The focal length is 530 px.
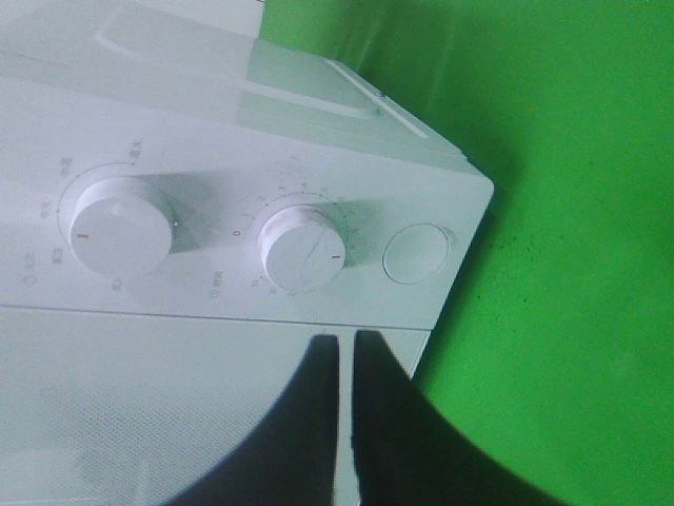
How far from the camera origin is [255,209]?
0.753 feet

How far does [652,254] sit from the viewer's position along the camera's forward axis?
198 millimetres

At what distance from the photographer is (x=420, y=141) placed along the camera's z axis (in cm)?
28.9

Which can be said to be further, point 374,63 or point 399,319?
point 374,63

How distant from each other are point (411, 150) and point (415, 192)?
0.03 meters

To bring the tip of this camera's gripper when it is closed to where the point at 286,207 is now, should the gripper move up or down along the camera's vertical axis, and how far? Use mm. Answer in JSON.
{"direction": "up", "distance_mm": 43}

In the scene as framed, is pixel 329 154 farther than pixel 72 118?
Yes

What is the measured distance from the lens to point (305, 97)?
1.008ft

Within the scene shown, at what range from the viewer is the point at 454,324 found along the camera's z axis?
11.75 inches

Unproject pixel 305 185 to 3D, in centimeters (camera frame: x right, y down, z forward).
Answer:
(-1.4, -2.1, 23.1)

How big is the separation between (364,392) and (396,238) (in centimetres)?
16.3

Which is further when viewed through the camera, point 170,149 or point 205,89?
point 205,89

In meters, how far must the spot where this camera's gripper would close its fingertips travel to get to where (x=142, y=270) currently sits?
0.12

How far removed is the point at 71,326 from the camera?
0.770 feet

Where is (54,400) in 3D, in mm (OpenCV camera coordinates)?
(-133, 78, 250)

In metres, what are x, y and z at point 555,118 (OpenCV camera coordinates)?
(0.107, -0.056, 0.260)

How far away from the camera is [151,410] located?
0.27 m

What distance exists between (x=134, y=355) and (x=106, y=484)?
8.4cm

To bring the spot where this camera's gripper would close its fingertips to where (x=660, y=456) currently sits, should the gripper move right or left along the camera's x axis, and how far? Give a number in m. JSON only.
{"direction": "right", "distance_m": 0.110}

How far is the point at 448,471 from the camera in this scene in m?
0.07

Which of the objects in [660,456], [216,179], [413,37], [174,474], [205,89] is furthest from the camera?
[413,37]

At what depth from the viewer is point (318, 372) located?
0.318 feet

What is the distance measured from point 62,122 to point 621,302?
0.727 ft

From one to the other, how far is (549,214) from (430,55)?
18.9 centimetres

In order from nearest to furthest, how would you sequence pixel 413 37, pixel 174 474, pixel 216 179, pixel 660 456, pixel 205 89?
pixel 660 456 < pixel 216 179 < pixel 205 89 < pixel 174 474 < pixel 413 37

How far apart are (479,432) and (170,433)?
6.31 inches

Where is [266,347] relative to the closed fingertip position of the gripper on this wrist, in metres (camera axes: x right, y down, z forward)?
(-0.036, 0.027, 0.149)
